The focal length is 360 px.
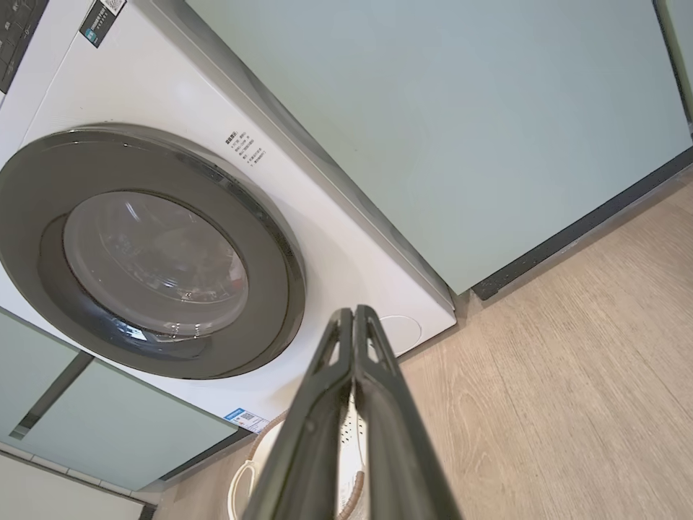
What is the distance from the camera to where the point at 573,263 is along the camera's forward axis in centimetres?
61.7

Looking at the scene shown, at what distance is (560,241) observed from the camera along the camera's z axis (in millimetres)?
594

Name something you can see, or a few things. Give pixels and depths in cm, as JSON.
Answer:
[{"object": "door", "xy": [149, 253], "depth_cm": 59.5}]

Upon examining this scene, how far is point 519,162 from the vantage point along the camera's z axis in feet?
1.652

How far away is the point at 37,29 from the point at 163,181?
22.3cm

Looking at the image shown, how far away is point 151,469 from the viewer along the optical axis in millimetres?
1004

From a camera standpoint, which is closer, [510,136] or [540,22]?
[540,22]

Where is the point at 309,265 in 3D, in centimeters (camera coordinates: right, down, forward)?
(-6.1, 1.0, 59.0)

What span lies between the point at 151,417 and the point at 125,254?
0.483 m

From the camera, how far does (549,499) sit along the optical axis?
0.423m

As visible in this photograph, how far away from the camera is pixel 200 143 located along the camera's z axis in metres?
0.470

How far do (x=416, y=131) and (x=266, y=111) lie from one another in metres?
0.201

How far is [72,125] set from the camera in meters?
0.458

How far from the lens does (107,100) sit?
0.439 meters

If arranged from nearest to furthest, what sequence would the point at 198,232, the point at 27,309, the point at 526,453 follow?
the point at 526,453 < the point at 198,232 < the point at 27,309

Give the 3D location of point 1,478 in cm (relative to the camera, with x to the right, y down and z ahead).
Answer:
(-91.6, 58.1, 89.0)

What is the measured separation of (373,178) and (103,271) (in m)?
0.497
